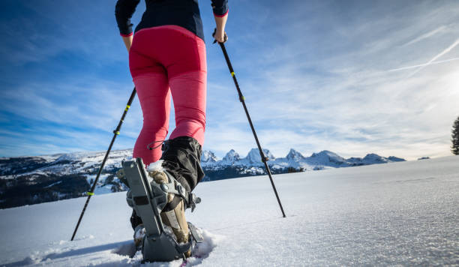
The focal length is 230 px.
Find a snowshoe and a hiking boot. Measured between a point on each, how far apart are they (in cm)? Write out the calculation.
Snowshoe: at (161, 212), depth ≈ 62.6 cm
Hiking boot: at (173, 211), depth ≈ 63.9 cm
Difference in the image plane ≈ 3.0 cm
Depth difference = 63.9 − 62.6 = 1.3 cm
Distance = √(difference in the image plane² + depth difference²) = √(3.0² + 1.3²) = 3.3 cm
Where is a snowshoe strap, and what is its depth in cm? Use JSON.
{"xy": [179, 193], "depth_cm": 64.5}
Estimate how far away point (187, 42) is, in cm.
94.9
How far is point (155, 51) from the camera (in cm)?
96.3
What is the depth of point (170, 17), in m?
0.958
